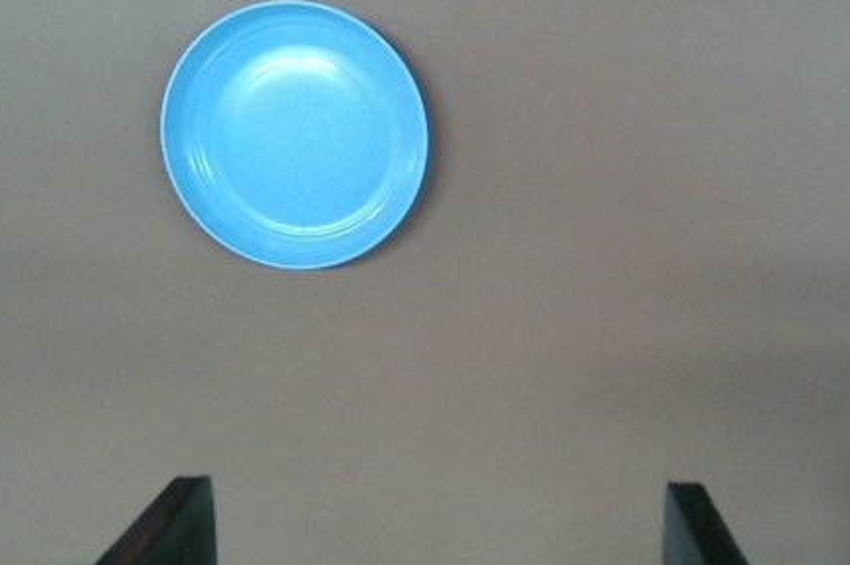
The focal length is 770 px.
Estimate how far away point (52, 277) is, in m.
0.613
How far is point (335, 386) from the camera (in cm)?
62.5
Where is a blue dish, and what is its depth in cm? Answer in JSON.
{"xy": [291, 131], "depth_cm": 58.1}
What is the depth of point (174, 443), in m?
0.638
